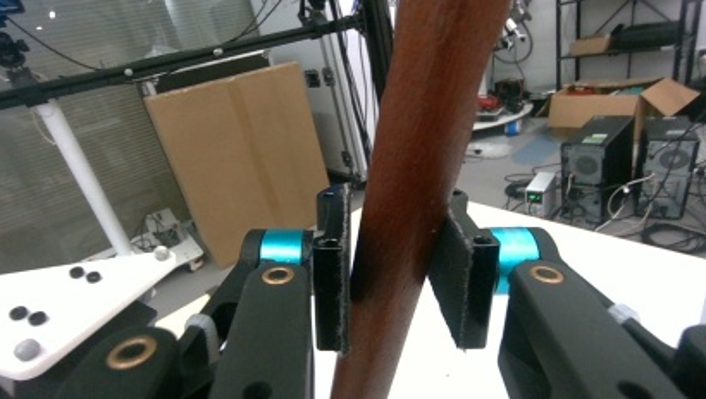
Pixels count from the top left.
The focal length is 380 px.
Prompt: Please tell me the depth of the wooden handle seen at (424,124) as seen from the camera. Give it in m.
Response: Approximately 0.07 metres

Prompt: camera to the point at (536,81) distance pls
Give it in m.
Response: Approximately 3.17 metres

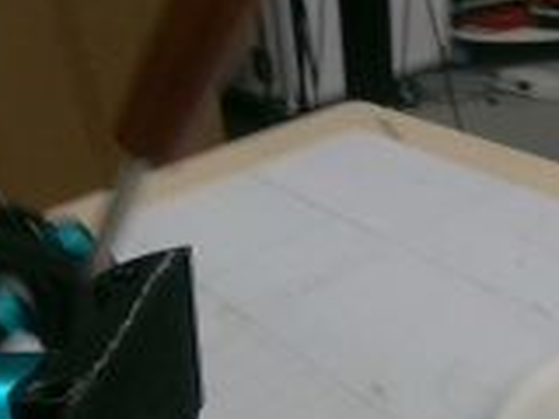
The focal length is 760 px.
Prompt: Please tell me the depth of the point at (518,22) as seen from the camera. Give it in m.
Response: Approximately 2.98 metres

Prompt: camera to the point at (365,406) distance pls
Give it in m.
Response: Approximately 0.39 metres

